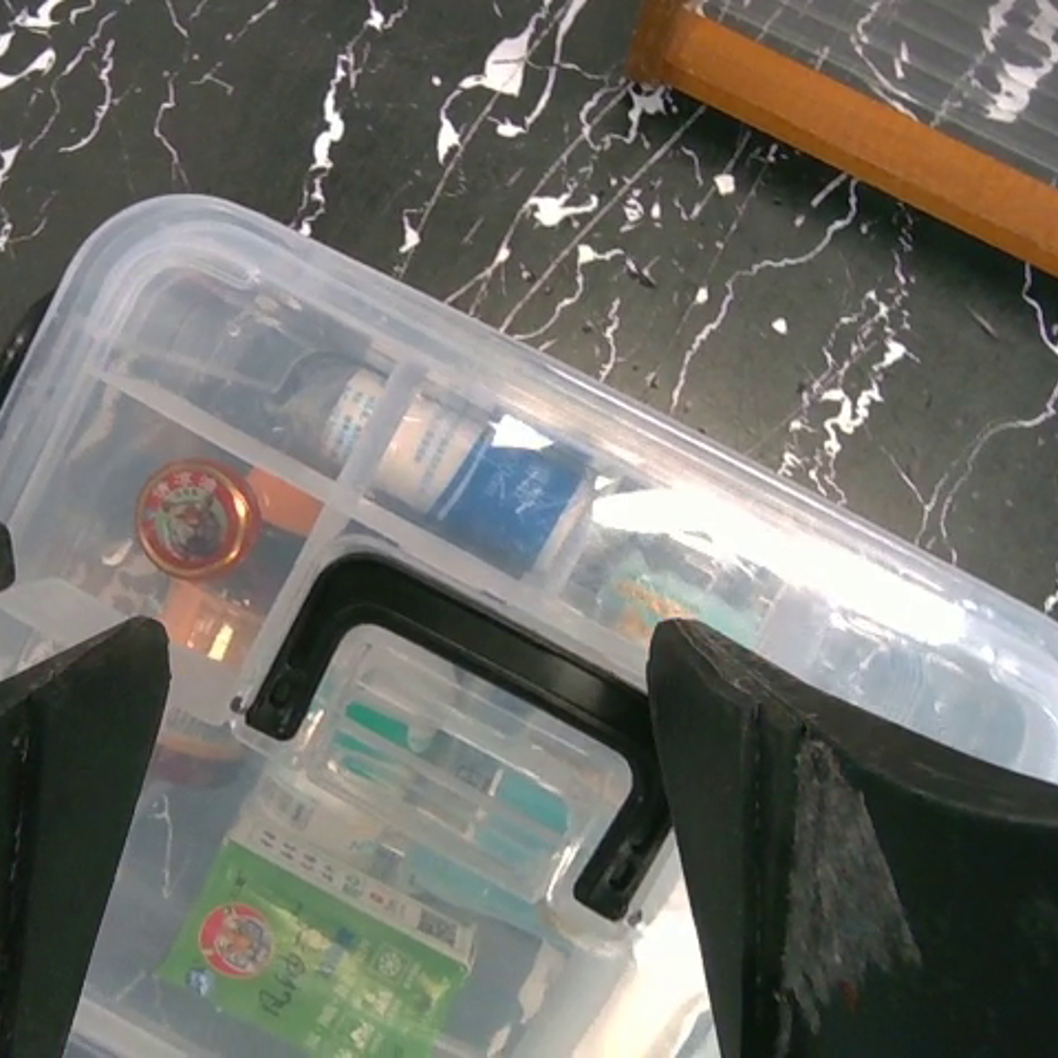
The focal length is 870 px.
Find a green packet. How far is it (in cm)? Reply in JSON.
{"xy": [303, 946], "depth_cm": 16.9}
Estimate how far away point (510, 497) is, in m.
0.155
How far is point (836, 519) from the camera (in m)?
0.153
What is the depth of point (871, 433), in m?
0.276
